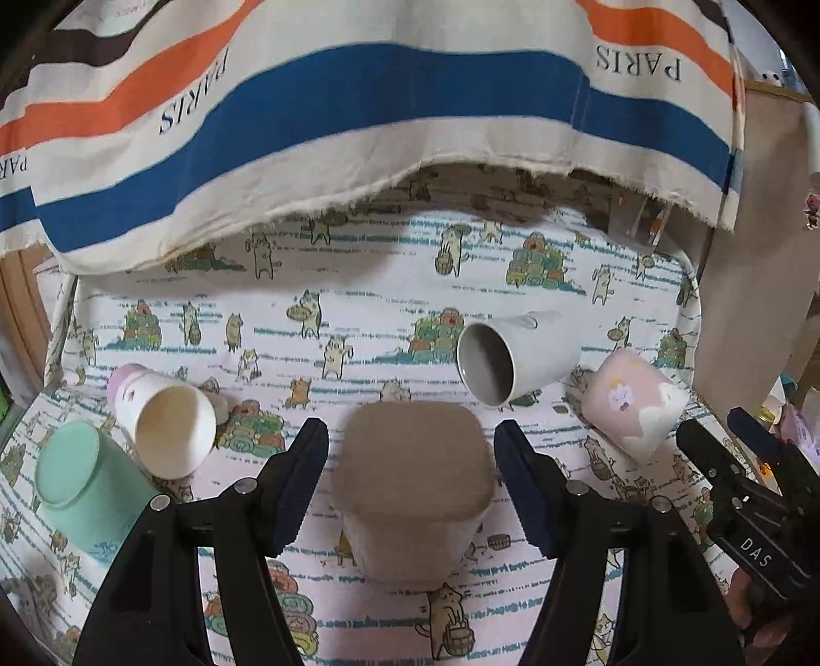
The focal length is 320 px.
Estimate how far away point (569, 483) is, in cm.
7.2
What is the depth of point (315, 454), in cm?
9.6
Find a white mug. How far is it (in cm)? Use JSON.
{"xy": [516, 363], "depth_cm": 24.7}
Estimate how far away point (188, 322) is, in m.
0.315
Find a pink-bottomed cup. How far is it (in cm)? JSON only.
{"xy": [630, 401], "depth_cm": 21.9}
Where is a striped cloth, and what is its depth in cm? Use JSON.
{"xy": [545, 86], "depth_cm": 17.0}
